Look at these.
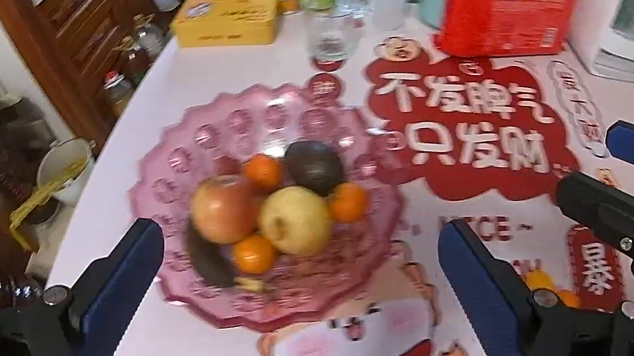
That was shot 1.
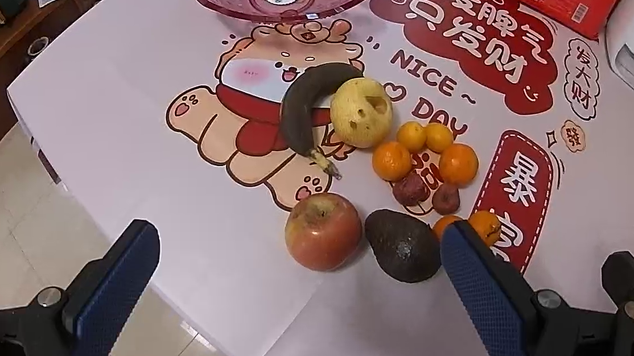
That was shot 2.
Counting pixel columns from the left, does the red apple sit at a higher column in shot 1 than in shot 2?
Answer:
No.
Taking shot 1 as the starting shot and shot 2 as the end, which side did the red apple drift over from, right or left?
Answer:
Left.
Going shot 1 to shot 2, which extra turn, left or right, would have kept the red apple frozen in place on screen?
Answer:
Right.
